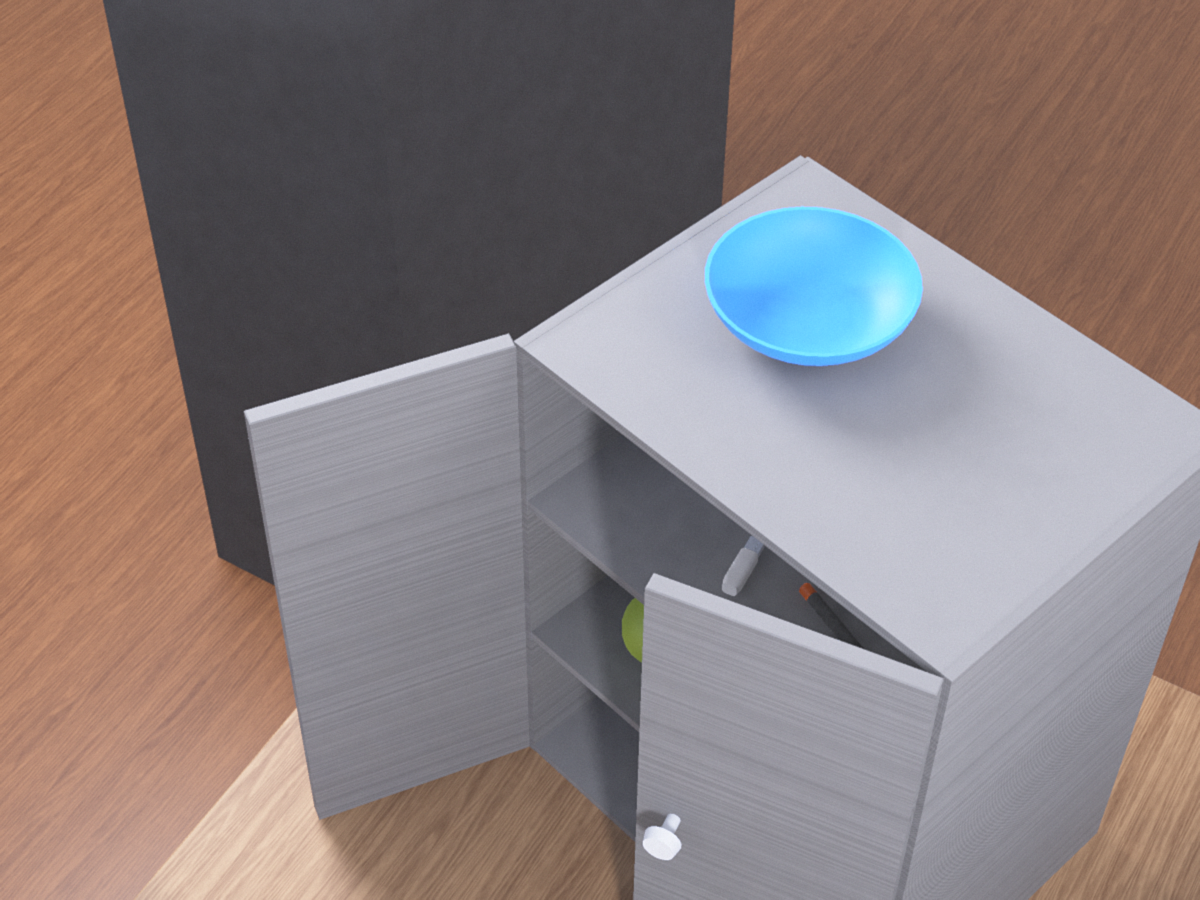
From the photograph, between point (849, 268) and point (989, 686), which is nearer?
point (989, 686)

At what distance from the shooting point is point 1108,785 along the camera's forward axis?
1.695m

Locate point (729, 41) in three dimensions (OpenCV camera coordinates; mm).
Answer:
(186, -588, 2976)

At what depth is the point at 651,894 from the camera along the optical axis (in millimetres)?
1571

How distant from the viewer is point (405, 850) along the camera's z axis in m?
1.747

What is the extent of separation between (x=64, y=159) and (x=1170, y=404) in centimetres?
266.7

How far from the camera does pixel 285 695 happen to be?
2.899 metres

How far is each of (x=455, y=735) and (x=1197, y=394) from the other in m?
1.911

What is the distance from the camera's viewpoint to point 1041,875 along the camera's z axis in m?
1.706

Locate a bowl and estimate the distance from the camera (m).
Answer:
[813, 285], 1.481 m

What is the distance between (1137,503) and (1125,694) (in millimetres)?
268

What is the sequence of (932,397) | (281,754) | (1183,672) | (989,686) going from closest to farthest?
(989,686), (932,397), (281,754), (1183,672)

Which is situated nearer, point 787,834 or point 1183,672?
point 787,834

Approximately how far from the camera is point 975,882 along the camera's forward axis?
61.63 inches

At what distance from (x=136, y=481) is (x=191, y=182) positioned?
2.691 feet

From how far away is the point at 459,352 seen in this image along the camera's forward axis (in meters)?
1.439

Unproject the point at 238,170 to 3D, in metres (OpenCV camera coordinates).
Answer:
(-0.419, -0.324, 2.397)

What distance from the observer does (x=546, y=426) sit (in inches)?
60.00
